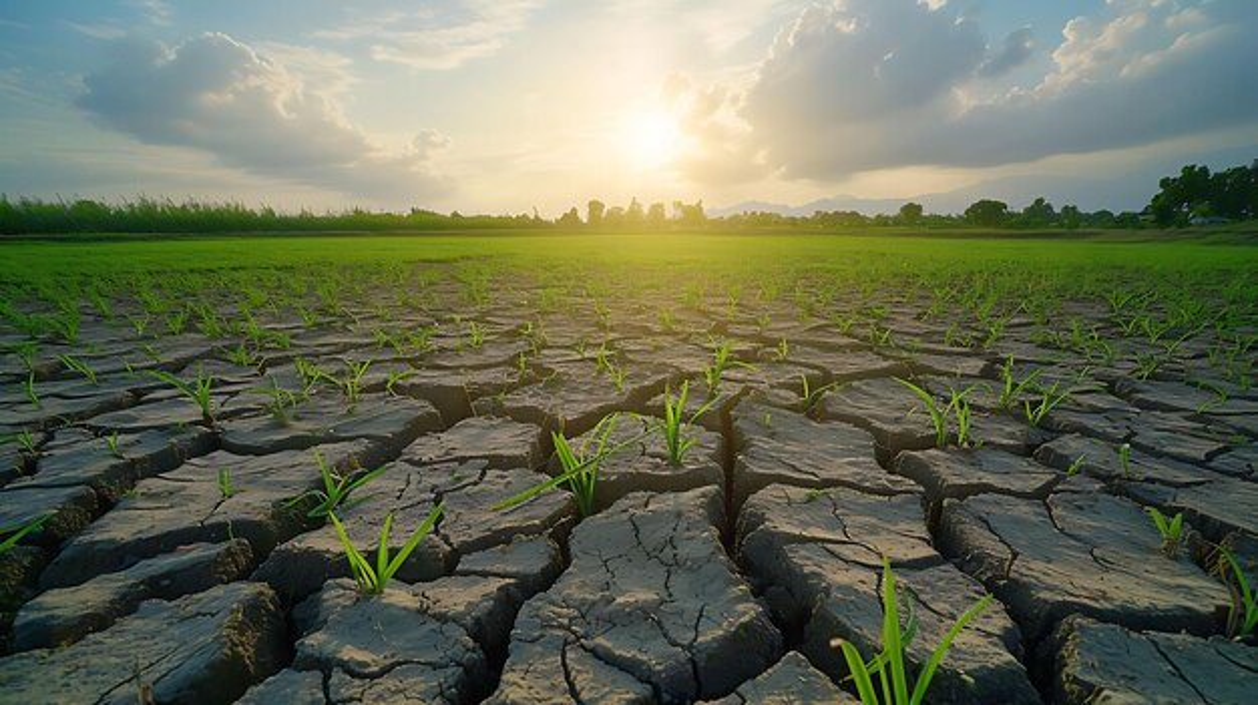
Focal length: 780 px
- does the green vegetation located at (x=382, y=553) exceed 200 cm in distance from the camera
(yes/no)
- No
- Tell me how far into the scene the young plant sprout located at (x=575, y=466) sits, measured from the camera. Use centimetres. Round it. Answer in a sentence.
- The camera is separated from the young plant sprout located at (x=575, y=466) by 82 cm.
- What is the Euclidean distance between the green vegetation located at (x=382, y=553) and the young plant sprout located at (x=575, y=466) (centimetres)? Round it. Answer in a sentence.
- The distance of the green vegetation located at (x=382, y=553) from the young plant sprout located at (x=575, y=466) is about 23 cm.
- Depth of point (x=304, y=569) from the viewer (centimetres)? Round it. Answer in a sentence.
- Seen from the camera, point (x=304, y=569) lies at a depth of 71 cm.
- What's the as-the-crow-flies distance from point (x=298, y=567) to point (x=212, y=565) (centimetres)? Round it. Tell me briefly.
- The 3D distance between point (x=298, y=567) and point (x=212, y=565) comes to 8 cm.
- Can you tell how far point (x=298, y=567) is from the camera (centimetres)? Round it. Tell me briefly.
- Looking through the camera, point (x=298, y=567) is about 71 cm away.
